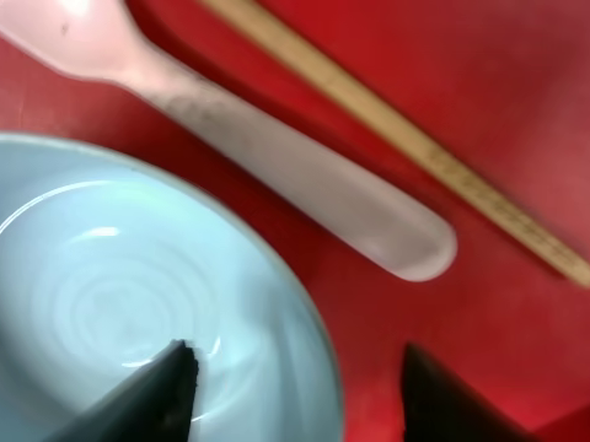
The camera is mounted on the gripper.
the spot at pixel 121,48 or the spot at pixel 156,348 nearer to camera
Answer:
Going with the spot at pixel 121,48.
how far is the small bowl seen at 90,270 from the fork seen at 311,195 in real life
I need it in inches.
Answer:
roughly 2.8 inches
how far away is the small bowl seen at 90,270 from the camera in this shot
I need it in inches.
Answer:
The camera is 4.8 inches from the small bowl seen at 90,270.
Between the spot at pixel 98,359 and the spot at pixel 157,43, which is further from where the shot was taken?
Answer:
The spot at pixel 98,359 lies farther out.
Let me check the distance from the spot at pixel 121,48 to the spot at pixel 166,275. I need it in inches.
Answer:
Looks like 2.5 inches.
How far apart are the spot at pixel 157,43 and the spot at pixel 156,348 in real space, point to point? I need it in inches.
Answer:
Close to 3.6 inches.
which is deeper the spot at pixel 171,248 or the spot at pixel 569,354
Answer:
The spot at pixel 569,354 is further.
